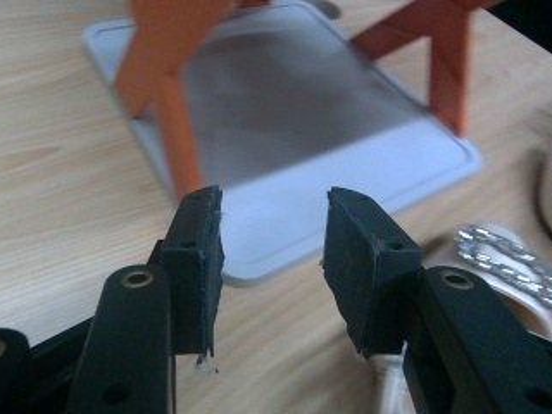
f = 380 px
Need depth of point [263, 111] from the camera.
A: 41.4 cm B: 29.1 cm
B
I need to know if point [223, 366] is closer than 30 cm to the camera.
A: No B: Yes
B
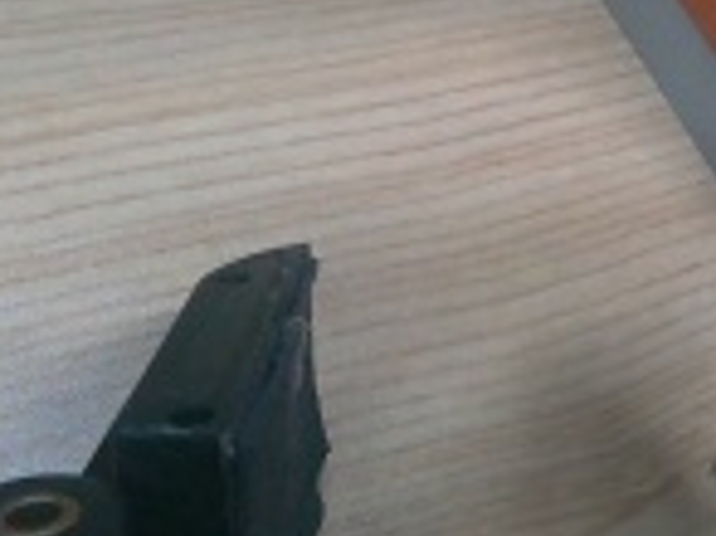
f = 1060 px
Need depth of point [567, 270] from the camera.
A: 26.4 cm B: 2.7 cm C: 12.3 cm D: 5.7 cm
C
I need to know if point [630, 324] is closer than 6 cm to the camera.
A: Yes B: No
B
